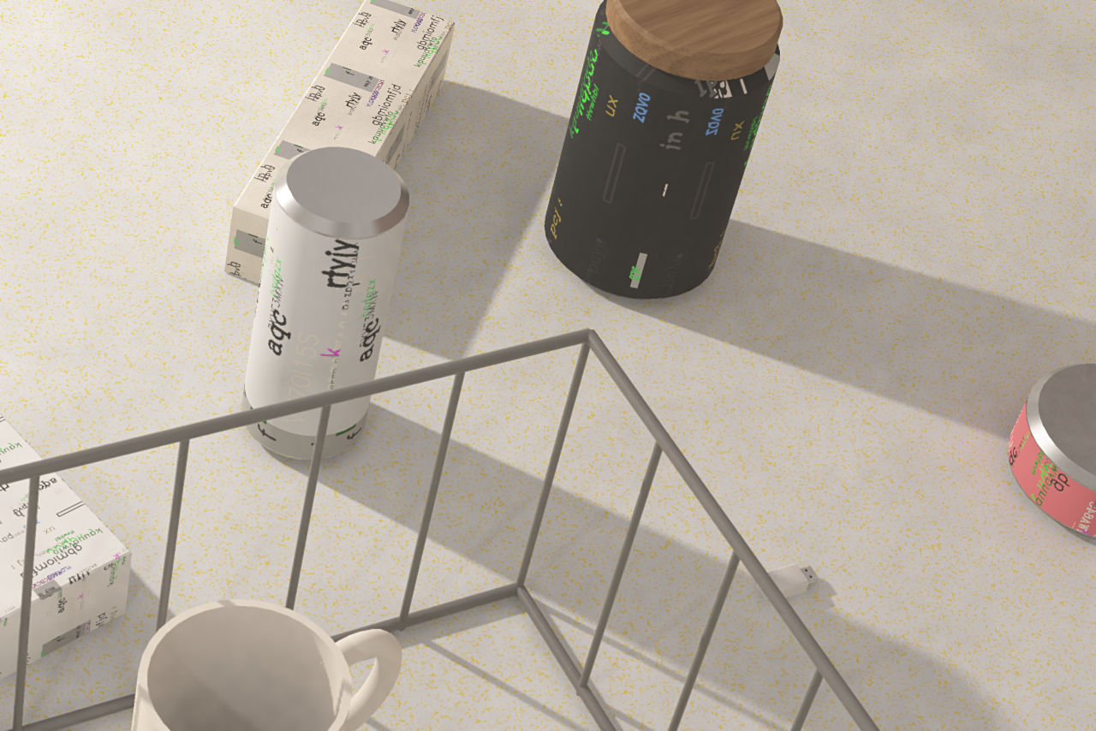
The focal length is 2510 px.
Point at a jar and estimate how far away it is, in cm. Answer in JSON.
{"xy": [660, 140], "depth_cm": 109.3}
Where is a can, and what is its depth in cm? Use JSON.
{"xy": [324, 294], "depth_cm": 98.3}
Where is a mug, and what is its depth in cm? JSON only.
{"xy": [259, 672], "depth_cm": 91.4}
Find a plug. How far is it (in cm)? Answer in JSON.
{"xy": [792, 579], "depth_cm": 104.8}
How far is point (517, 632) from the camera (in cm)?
100.9
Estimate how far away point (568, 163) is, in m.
1.140
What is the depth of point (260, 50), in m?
1.244
